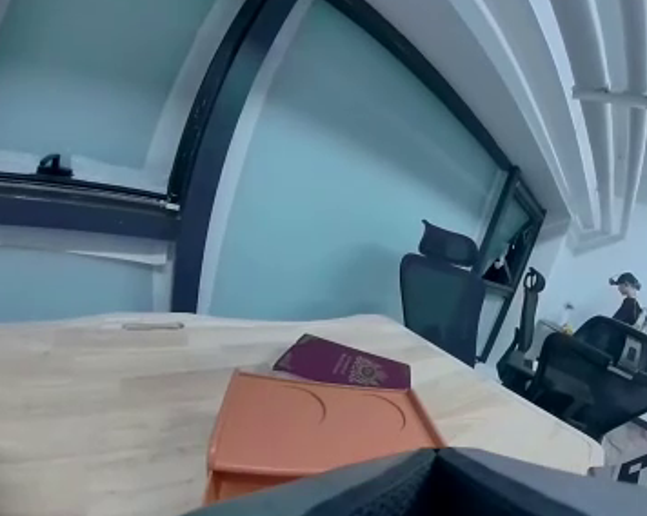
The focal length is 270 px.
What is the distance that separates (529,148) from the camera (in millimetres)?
1271

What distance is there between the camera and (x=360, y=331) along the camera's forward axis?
0.751 meters

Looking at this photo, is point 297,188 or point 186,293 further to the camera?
point 297,188

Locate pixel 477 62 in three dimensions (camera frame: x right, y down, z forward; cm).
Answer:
(52.3, -81.5, 90.0)

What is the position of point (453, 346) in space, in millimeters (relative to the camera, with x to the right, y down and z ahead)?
(557, 384, 1067)

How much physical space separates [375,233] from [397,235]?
145mm

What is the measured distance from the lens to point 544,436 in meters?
0.350

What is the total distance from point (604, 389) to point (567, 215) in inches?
81.25

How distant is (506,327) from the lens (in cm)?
238.3

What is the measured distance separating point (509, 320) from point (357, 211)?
2262 millimetres

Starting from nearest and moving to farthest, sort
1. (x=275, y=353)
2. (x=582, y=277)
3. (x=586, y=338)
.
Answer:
(x=275, y=353)
(x=586, y=338)
(x=582, y=277)

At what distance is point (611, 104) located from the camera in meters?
0.758

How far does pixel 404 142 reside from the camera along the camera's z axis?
1.227 m

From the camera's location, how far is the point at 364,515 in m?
0.052

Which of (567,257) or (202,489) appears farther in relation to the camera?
(567,257)

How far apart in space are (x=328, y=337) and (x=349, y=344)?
0.057 meters

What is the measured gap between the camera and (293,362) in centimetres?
43.7

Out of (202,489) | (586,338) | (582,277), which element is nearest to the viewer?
(202,489)

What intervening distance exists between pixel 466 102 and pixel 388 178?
60.0 centimetres

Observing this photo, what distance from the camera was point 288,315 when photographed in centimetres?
118.7

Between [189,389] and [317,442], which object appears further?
[189,389]

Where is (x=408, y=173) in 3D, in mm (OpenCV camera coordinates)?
(382, -419, 1290)

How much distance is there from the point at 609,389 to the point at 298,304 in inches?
49.80
